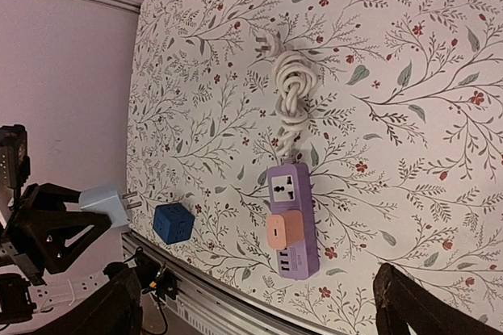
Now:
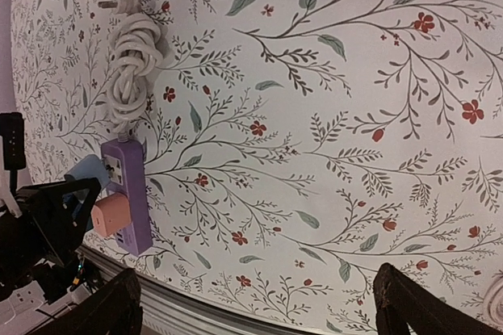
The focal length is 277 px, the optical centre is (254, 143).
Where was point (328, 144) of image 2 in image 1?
[409, 180]
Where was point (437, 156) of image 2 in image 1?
[483, 192]
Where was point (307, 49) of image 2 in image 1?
[400, 114]
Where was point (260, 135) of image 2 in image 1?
[362, 171]
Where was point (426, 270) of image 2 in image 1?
[473, 286]
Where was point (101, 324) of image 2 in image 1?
on the gripper
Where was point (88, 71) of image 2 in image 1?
[220, 108]
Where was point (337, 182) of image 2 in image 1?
[413, 209]
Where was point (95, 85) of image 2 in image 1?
[226, 120]
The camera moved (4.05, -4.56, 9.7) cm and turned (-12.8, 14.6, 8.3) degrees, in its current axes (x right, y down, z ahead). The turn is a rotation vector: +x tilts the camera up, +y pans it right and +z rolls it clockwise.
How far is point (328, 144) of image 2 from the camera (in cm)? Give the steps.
In image 1: (409, 180)
Lens distortion: too large to triangulate
Depth ≈ 21.9 cm
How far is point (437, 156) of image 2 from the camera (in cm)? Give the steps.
In image 1: (483, 192)
Lens distortion: too large to triangulate
Depth ≈ 18.2 cm
